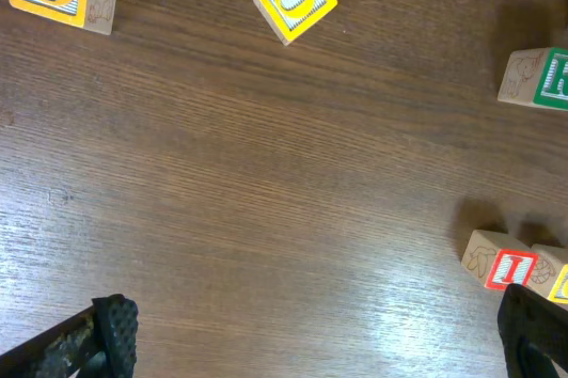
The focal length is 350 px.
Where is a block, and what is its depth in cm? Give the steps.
Pixel: (549, 72)
Endpoints: (542, 107), (552, 48)
Size in pixels = √((552 - 542)² + (107 - 48)²) = 60 px
Actual size ≈ 3.1 cm
Distance = focal length · actual size / size in pixels = 350 · 3.1 / 60 = 18.1 cm
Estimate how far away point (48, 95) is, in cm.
19.1
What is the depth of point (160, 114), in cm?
20.1
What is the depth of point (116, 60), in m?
0.189
